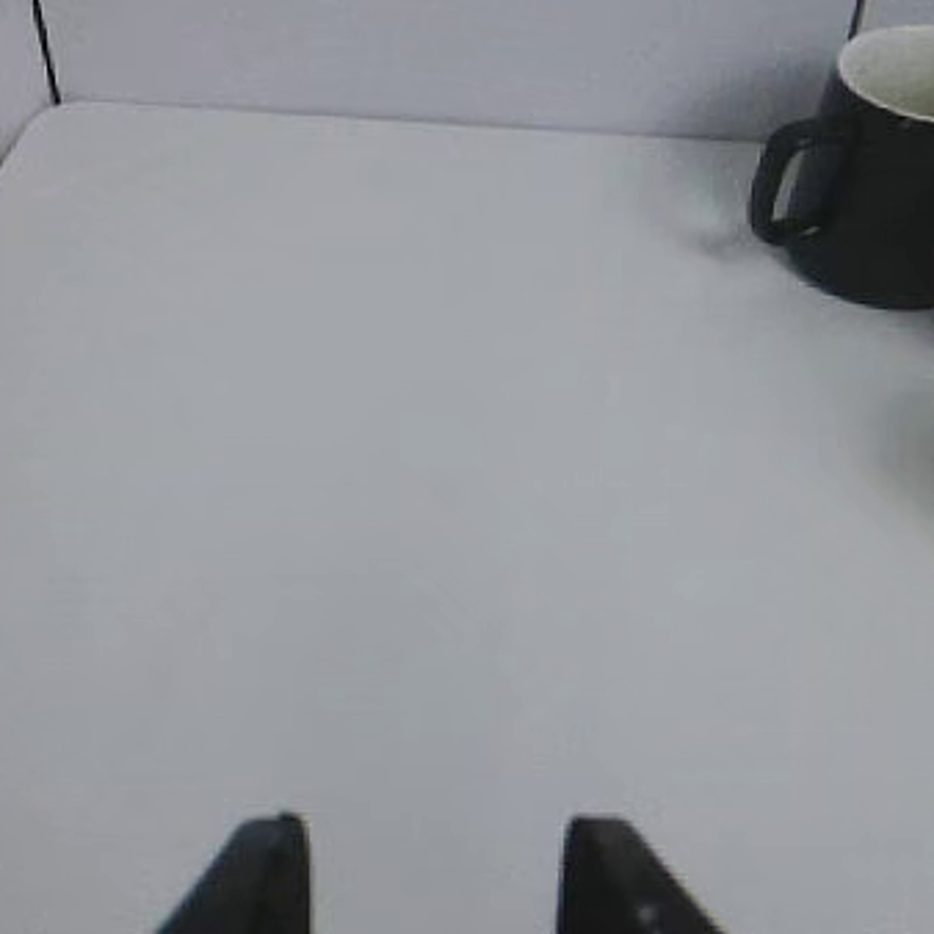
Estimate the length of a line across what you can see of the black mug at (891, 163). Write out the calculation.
Real span ≈ 12.0 cm
Endpoints: (851, 299), (932, 29)
Span in the image = √((932 - 851)² + (299 - 29)²) = 282 px
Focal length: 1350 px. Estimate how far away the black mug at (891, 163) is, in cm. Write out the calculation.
Depth = focal length × real span / span in the image = 1350 × 12.0 / 282 = 57.4 cm
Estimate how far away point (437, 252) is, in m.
0.605
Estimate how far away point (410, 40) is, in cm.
65.7
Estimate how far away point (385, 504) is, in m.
0.492
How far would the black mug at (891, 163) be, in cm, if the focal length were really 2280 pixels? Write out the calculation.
Depth = focal length × real span / span in the image = 2280 × 12.0 / 282 = 97.0 cm
